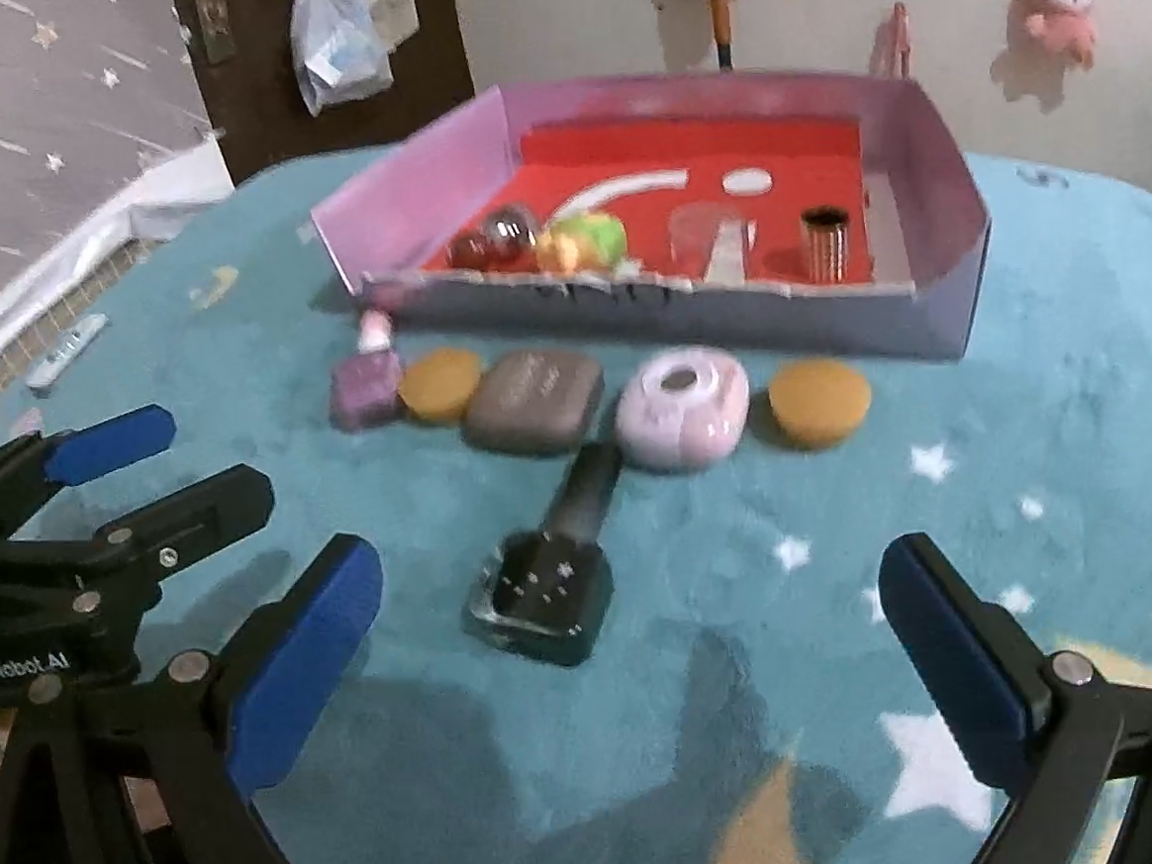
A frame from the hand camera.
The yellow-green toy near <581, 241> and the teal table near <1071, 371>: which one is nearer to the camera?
teal table
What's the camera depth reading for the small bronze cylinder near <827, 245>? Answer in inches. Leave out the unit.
10.6
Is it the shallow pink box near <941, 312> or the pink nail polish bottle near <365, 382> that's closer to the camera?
shallow pink box
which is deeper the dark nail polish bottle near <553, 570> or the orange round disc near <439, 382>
orange round disc
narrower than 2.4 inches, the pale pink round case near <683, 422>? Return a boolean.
true
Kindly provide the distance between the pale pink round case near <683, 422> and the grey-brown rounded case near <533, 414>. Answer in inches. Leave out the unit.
2.2
